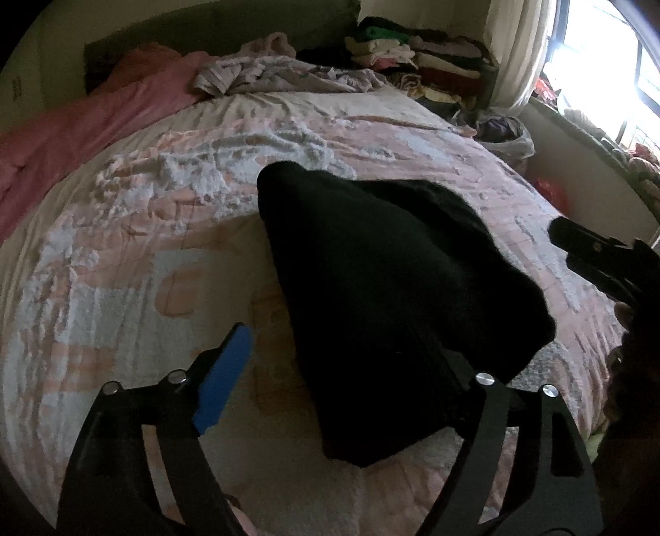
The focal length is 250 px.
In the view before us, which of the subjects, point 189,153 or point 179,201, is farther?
point 189,153

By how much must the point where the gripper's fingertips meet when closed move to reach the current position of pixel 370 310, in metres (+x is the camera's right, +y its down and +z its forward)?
(0.022, -0.009, 0.004)

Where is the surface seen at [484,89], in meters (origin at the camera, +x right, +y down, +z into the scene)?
(1.087, -1.216, 1.216)

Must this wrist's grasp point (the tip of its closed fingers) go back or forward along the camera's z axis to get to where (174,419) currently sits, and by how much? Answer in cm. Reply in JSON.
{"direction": "back", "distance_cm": 7.9}

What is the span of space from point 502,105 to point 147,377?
196.5 centimetres

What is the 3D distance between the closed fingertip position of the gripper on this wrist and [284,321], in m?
0.067

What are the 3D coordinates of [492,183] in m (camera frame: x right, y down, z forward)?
(0.305, -0.150, 0.389)

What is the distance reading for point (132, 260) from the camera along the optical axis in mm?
207

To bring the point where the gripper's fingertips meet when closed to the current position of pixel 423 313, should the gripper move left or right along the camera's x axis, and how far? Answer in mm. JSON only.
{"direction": "right", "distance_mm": 55}

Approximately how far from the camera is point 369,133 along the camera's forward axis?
46.5 cm

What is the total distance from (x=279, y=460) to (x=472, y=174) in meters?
0.500

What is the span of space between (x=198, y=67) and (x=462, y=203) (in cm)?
99.4

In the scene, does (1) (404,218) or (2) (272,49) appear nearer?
(1) (404,218)

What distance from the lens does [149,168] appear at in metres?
0.319

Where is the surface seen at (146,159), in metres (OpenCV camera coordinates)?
(-0.317, -0.180, 0.328)

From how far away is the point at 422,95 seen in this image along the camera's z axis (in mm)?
1236

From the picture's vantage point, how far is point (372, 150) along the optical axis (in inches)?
16.00

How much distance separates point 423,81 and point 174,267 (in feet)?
5.611

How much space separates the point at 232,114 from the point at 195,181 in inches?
13.36

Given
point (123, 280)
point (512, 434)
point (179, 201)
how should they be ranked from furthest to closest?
point (179, 201) > point (123, 280) > point (512, 434)

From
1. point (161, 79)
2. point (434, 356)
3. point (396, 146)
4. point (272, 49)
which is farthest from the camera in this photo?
point (272, 49)

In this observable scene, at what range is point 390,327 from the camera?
0.128 metres

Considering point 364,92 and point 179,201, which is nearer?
point 179,201

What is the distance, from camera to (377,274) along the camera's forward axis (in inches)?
5.95

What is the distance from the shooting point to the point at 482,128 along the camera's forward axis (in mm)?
1106

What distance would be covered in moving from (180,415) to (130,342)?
0.526ft

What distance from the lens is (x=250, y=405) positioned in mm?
143
